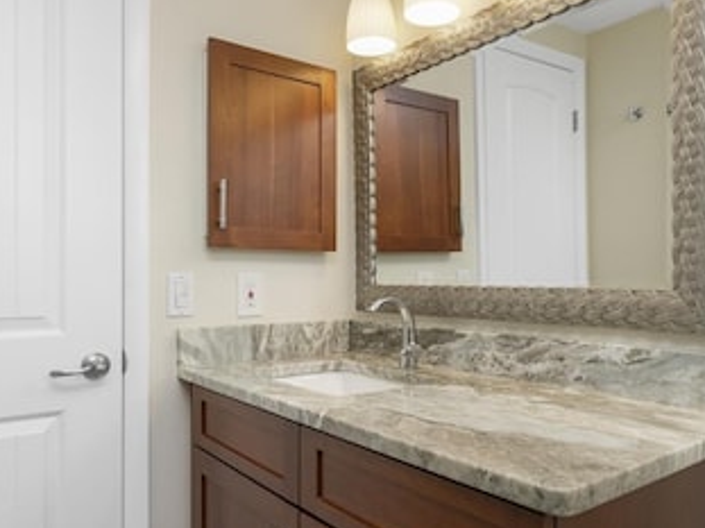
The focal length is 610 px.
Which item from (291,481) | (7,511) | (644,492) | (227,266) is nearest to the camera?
(644,492)

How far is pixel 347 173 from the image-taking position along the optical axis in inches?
79.7

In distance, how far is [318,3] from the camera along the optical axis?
200cm

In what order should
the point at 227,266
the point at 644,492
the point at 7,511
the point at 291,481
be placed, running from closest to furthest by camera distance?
1. the point at 644,492
2. the point at 291,481
3. the point at 7,511
4. the point at 227,266

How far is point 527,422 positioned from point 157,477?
1072 mm

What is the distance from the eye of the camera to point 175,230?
1706mm

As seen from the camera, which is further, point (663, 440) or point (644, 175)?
point (644, 175)

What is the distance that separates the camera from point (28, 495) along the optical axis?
1.48 meters

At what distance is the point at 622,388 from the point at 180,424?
1.14 meters

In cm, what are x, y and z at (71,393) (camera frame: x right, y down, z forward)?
(-69, 32, 154)

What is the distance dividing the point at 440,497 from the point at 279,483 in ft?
1.58

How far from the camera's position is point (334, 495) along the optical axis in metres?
1.08

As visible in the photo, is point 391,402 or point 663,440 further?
point 391,402

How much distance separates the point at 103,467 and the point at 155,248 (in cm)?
58

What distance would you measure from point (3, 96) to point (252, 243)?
0.69m

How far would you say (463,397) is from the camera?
1.28 metres

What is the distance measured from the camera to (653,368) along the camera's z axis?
120 cm

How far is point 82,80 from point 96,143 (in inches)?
6.1

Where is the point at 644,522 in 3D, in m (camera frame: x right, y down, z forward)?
(0.43, 0.38, 0.86)

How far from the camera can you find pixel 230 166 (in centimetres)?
176

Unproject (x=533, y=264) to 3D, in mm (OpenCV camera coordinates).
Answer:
(445, 3, 1479)

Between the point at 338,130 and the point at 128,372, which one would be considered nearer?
the point at 128,372

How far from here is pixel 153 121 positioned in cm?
168
